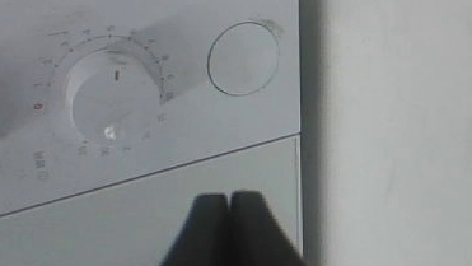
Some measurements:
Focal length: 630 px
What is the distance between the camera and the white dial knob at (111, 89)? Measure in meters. 0.249 m or so.
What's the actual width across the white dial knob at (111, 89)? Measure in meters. Around 0.037 m, I'd say.
